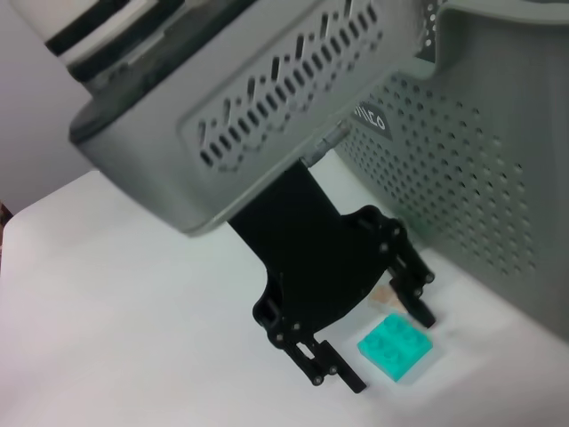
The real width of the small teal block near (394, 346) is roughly 3.1 cm.
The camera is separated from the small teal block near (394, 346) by 31.6 cm.
